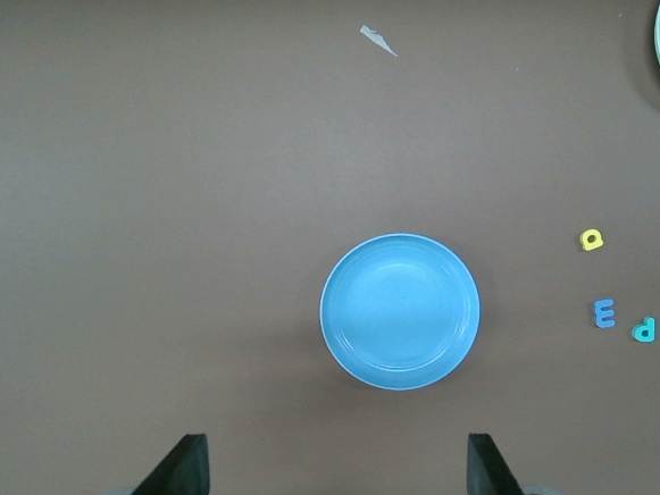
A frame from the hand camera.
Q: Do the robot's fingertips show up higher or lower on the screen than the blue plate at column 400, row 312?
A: In the image, the robot's fingertips appear lower than the blue plate at column 400, row 312.
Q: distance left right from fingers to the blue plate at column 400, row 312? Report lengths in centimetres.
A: Seen from the wrist camera, the blue plate at column 400, row 312 is offset from the fingertips by 5.2 centimetres right.
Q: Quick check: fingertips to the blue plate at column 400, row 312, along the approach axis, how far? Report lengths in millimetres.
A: The approach depth from the fingertips to the blue plate at column 400, row 312 is about 396 millimetres.
